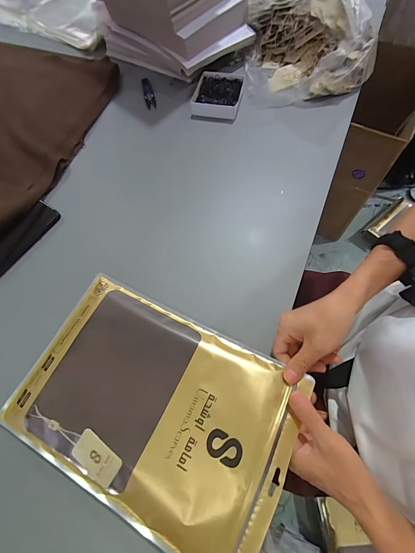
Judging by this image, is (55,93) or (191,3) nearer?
(191,3)

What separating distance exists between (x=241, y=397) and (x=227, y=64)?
713 millimetres

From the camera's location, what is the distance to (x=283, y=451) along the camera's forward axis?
1.001ft

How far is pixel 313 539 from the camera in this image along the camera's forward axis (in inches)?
31.23

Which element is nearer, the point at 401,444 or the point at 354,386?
the point at 401,444

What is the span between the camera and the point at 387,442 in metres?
0.324

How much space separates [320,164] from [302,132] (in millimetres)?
82

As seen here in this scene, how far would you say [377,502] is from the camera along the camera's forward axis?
0.866 ft

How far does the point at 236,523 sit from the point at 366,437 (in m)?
0.192

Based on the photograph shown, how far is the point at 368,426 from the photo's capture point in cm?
34.3

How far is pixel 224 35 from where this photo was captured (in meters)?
0.591

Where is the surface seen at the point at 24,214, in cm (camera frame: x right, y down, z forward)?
(-34.5, -11.8, 49.8)

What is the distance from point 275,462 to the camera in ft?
0.984

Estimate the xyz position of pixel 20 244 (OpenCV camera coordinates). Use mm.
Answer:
(-340, -59, 482)

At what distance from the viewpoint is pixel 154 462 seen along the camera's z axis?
1.031 feet

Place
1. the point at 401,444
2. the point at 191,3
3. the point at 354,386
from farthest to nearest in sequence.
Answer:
the point at 191,3 > the point at 354,386 > the point at 401,444

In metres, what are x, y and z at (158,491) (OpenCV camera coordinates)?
(-0.056, 0.250, 0.307)

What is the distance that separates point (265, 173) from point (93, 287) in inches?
15.76

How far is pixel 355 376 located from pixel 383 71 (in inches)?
45.16

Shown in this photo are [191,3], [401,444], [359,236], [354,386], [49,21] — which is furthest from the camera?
[359,236]

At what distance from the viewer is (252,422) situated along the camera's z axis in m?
0.321

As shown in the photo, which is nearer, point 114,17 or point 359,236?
point 114,17

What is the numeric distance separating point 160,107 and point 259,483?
27.54 inches
